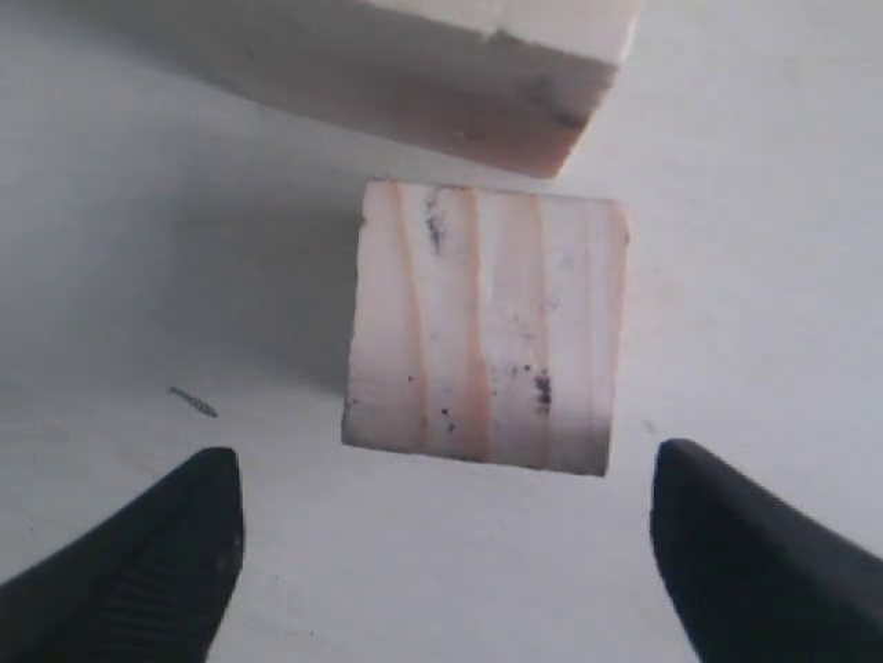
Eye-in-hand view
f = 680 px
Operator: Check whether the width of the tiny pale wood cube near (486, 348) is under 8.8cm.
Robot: yes
